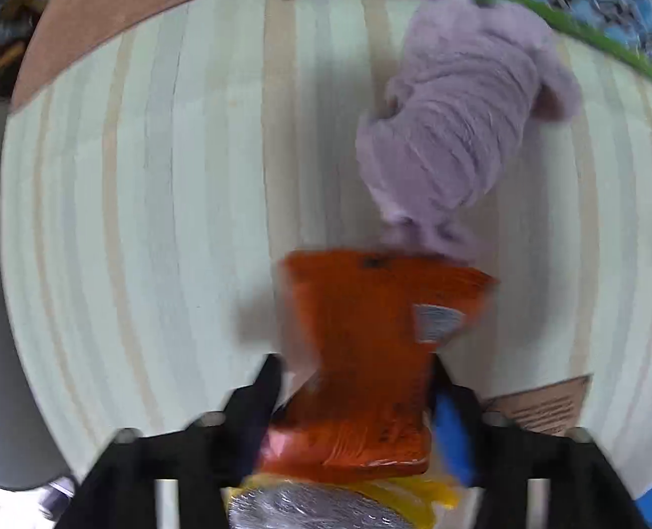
Determine whether the point at (607, 322) or the point at (384, 297) is closer to the camera.
point at (384, 297)

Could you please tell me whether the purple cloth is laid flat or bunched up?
Bunched up.

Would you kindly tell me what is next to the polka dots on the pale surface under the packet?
The pale surface has stripes rather than polka dots, and a purple cloth and an orange packet are on it.

How far is the point at (352, 160) located from the orange packet at pixel (374, 354), in centimeters? Number only.
6.9

Which one's nearer, the orange packet at pixel (374, 354) or the point at (352, 160)?
orange packet at pixel (374, 354)

Quick one: depth of the point at (562, 324), in centimeters? Number only.
10.9

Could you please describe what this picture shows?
A black gripper is at an orange packet on a pale striped surface, with a bunched-up purple cloth and a yellow and silver item nearby.

